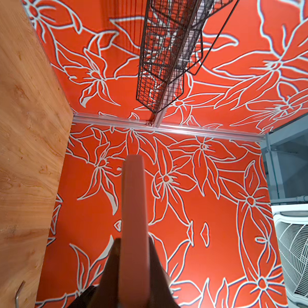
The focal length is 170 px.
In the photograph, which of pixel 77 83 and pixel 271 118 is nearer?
pixel 77 83

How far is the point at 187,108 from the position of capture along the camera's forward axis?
29.22 inches

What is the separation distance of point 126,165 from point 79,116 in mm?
797

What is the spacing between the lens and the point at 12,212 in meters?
0.361

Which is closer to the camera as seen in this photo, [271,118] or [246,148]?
[271,118]

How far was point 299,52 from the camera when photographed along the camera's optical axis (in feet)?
1.637

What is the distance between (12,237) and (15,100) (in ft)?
0.986

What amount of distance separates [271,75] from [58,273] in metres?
0.969

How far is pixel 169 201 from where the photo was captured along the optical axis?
2.582 feet

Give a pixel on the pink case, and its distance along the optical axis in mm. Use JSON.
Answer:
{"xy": [133, 213], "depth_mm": 76}

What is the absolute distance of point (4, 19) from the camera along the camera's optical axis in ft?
0.912

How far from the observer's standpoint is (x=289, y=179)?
2685 millimetres

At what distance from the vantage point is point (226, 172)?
2.888 ft

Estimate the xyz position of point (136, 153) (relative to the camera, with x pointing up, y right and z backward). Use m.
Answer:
(0.005, -0.088, -0.823)

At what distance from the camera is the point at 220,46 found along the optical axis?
1.557 feet

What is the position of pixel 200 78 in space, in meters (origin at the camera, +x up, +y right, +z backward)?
(0.229, 0.145, -0.582)

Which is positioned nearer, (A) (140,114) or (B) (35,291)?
(B) (35,291)

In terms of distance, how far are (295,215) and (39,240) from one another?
7.685 ft
